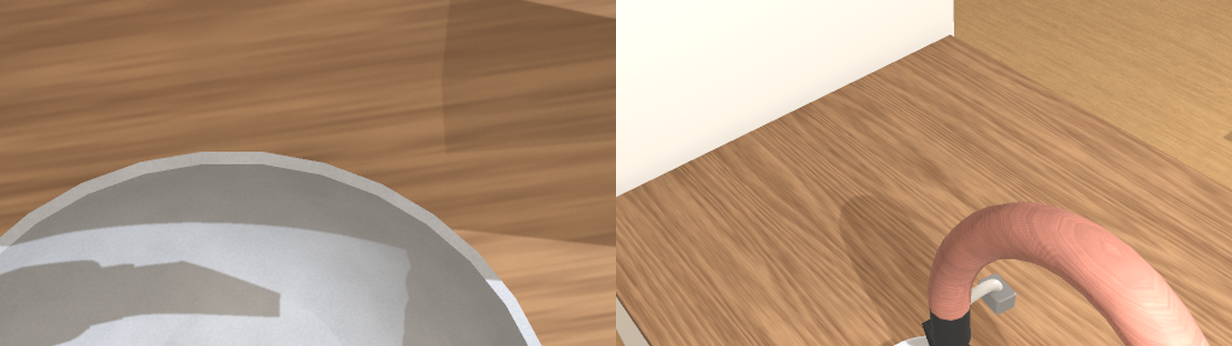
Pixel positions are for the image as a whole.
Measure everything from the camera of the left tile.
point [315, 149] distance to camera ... 19.2 centimeters
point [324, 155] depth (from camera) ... 19.2 centimeters
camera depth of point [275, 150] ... 19.2 centimeters
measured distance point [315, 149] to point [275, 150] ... 1.4 centimeters
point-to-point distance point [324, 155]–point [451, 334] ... 7.1 centimeters
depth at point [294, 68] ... 19.0 centimeters
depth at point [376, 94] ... 19.1 centimeters
